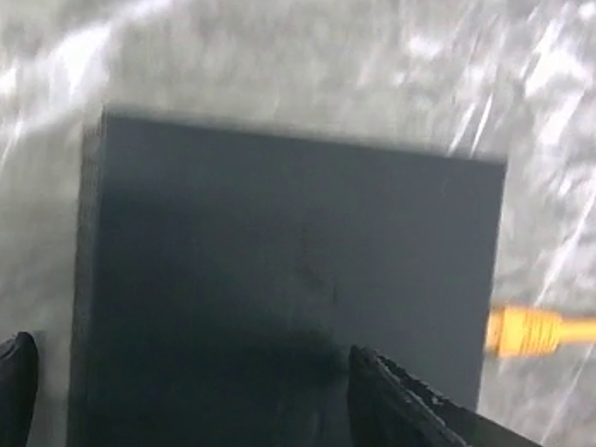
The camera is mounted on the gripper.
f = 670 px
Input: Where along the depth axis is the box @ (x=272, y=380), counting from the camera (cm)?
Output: 14.5cm.
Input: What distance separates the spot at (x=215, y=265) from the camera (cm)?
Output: 13.8cm.
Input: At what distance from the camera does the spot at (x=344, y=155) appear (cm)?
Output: 15.1cm.
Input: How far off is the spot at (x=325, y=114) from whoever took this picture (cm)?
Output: 17.7cm.
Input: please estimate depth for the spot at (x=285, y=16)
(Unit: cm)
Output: 17.1cm.
